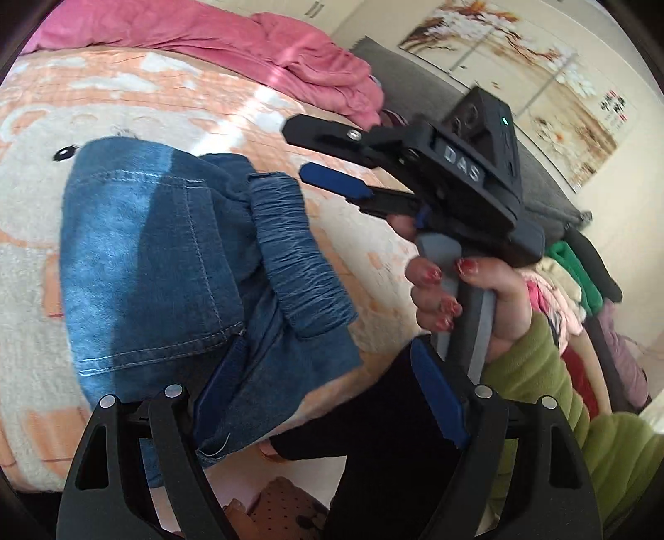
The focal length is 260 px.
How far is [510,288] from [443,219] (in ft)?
0.210

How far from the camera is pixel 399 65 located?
1348 mm

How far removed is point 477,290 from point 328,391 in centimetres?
12.3

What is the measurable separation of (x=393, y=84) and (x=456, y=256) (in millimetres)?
1819

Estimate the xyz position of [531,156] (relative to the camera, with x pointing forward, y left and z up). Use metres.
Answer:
(0.983, -1.141, 0.657)

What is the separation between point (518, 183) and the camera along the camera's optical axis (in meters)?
0.110

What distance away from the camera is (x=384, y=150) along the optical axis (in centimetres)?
10.3

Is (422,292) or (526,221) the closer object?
(526,221)

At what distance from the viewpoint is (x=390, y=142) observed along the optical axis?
9.6cm

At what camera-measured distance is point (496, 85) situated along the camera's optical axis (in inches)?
42.05

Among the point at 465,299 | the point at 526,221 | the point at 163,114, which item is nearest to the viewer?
the point at 526,221

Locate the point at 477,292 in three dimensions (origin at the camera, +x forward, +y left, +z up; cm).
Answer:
(13.8, -9.1, -1.2)

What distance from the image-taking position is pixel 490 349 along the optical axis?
0.499ft

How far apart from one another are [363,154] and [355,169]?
0.411 metres

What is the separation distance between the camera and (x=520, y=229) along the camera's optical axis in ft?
0.353

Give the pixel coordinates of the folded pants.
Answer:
[158,266]

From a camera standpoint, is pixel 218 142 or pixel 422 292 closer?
pixel 422 292

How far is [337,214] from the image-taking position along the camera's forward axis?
316 millimetres
